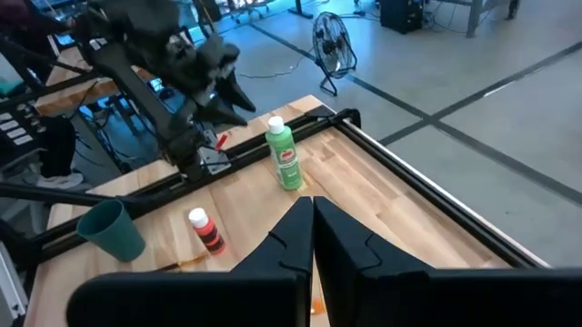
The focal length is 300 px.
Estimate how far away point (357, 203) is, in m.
0.568
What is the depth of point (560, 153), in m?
1.640
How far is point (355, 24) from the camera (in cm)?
386.7
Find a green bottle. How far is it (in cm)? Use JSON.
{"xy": [279, 135], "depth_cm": 54.6}
